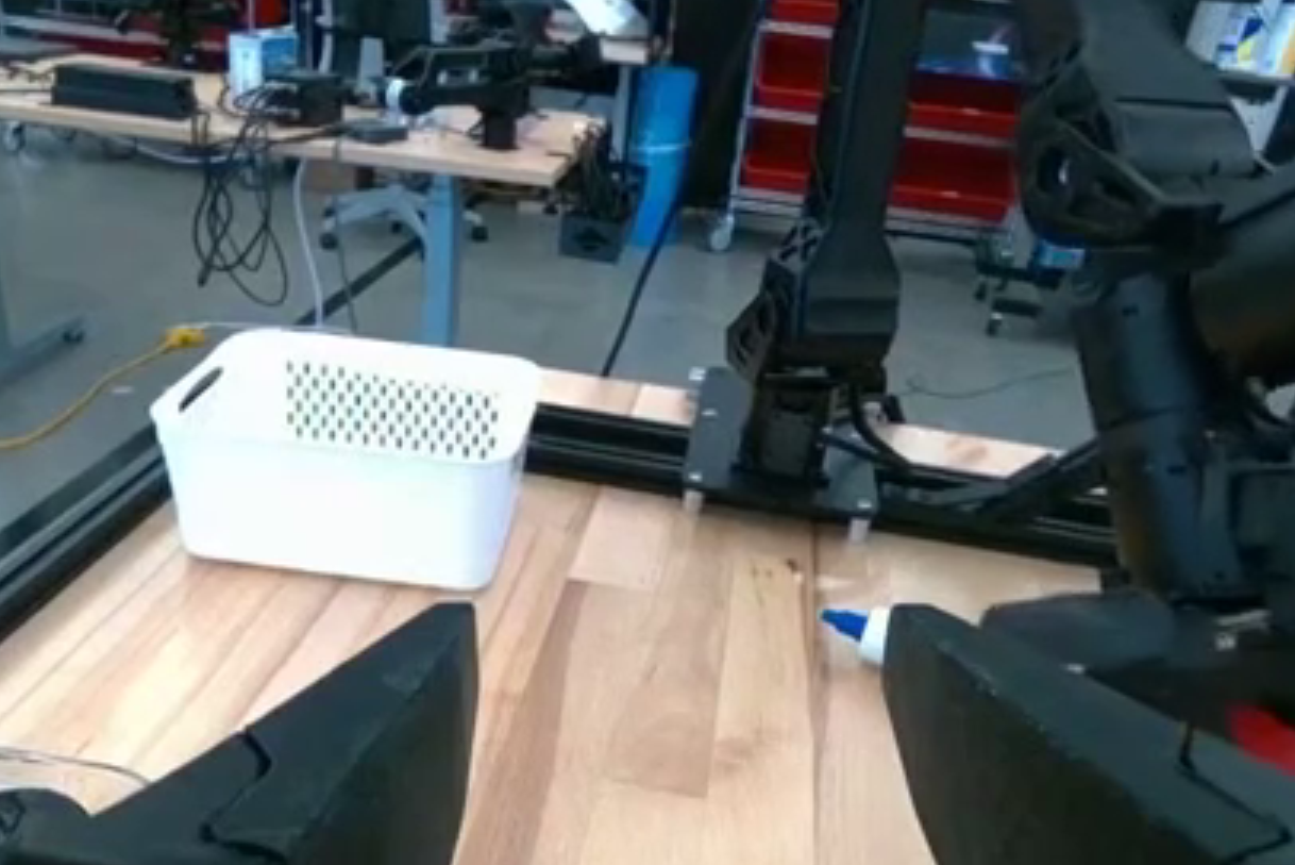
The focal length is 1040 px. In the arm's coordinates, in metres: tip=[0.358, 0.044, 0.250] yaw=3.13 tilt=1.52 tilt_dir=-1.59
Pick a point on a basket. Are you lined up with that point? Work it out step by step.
Basket: pixel (365, 486)
Spot straight below the gripper: below the image
Gap right in the image ~ -0.112 m
Gap up in the image ~ 0.394 m
Image right, in the arm's axes = (cos(yaw), sin(yaw)) = (cos(3.13), sin(3.13)) = (-1.000, 0.012)
Image up, in the arm's axes = (-sin(yaw), cos(yaw)) = (-0.012, -1.000)
Move = gap right * image right + gap up * image up = -0.112 * (-1.000, 0.012) + 0.394 * (-0.012, -1.000) = (0.107, -0.395) m
Goal = tip + move = (0.358, 0.044) + (0.107, -0.395) = (0.465, -0.351) m
Distance to move = sqrt(0.107**2 + (-0.395)**2) = 0.409 m
Lined up (within 0.02 m)? 0.409 >= 0.02, so no
